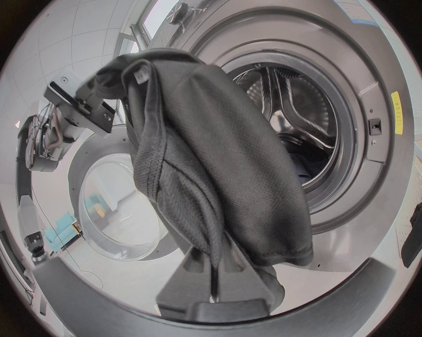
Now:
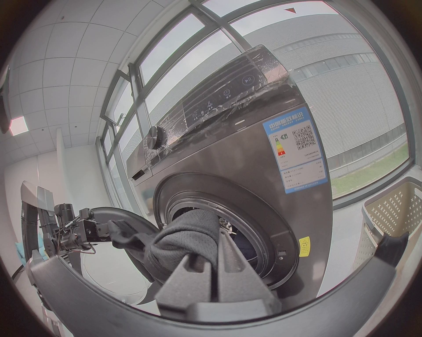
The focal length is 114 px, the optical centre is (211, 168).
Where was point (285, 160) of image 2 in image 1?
out of view
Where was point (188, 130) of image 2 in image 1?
out of view
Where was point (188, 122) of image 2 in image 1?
out of view
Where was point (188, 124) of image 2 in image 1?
out of view
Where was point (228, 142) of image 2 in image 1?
out of view
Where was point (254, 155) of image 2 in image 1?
out of view
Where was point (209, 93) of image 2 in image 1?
out of view
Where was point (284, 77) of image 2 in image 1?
out of view
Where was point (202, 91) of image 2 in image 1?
out of view
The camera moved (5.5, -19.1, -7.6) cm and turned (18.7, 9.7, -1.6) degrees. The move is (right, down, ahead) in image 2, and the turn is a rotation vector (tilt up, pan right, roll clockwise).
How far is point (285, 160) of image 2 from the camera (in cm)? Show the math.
In image 1: out of view, so can't triangulate
Depth ≈ 14.1 cm
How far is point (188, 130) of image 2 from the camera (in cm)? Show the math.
In image 1: out of view, so can't triangulate
Depth ≈ 20.0 cm
